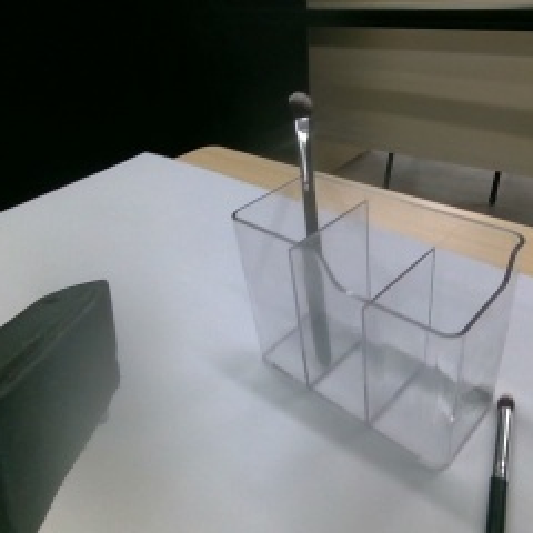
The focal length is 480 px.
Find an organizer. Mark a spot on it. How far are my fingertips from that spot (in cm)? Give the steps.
Where the fingertips would meet: pixel (339, 302), depth ≈ 11.2 cm
Organizer: pixel (383, 294), depth ≈ 21.3 cm
Forward = object depth − fingertip depth = 21.3 − 11.2 = 10.1 cm
Right of the fingertips ≈ 2.8 cm
Down from the fingertips ≈ 0.4 cm
Total distance = √(forward² + right² + down²) = √(10.1² + 2.8² + 0.4²) = 10.5 cm
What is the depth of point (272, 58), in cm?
121.4
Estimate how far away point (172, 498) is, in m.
0.23
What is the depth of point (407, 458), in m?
0.23
